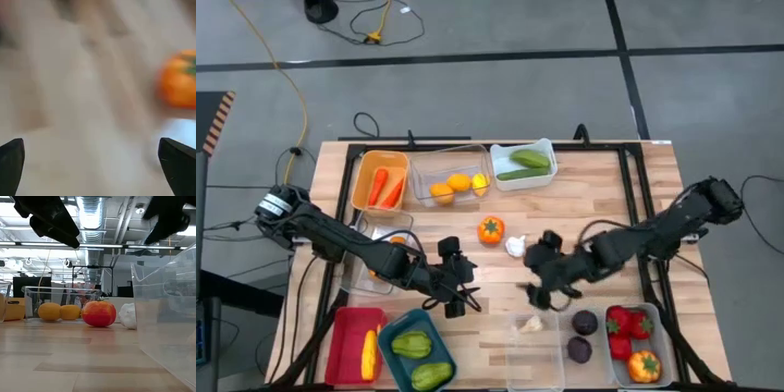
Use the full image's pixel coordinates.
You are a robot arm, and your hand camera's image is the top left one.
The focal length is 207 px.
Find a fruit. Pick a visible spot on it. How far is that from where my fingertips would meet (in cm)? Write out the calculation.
Where the fingertips would meet: pixel (92, 148), depth ~ 10.9 cm
Fruit: pixel (193, 80), depth ~ 23.1 cm
Ahead = object depth - fingertip depth = 23.1 - 10.9 = 12.2 cm
Right of the fingertips ~ 12.7 cm
Down from the fingertips ~ -5.6 cm
Straight-line distance = sqrt(ahead**2 + right**2 + down**2) = sqrt(12.2**2 + 12.7**2 + (-5.6)**2) = 18.5 cm
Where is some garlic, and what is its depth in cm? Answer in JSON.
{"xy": [184, 134], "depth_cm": 21.9}
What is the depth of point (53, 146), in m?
0.277
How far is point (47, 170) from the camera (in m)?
0.266
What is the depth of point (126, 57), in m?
0.320
